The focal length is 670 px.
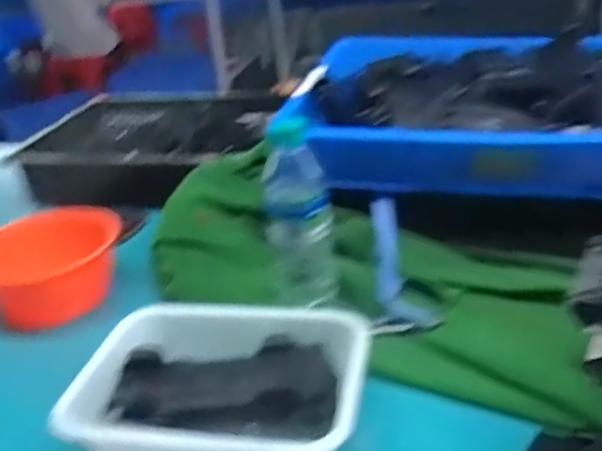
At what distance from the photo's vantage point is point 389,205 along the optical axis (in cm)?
79.3

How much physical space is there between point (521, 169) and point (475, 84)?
17.9 centimetres

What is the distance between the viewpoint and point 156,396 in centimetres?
60.5

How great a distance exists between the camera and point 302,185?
0.669 meters

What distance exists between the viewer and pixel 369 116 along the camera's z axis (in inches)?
30.20

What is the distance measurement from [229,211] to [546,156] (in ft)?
1.197

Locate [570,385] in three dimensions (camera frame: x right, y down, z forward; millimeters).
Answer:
(227, 135, 567)

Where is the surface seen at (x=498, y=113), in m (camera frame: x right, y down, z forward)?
(0.228, -0.130, 0.772)

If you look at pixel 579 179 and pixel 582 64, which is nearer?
pixel 579 179

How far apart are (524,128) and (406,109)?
0.450 feet

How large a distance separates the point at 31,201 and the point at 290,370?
0.676 meters

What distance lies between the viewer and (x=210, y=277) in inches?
31.38

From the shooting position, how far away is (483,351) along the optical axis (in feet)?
2.081

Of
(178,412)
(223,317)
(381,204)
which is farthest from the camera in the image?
(381,204)

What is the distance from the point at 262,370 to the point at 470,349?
0.200 m

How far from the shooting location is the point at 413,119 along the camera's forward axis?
761 mm

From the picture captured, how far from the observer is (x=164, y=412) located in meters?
0.589

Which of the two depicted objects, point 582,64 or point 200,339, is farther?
point 582,64

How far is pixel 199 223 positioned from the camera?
0.810 metres

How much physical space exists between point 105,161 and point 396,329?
1.925 feet

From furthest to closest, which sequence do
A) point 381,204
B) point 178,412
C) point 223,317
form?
1. point 381,204
2. point 223,317
3. point 178,412

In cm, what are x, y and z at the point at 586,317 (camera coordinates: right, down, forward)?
(20.4, 6.6, 47.8)
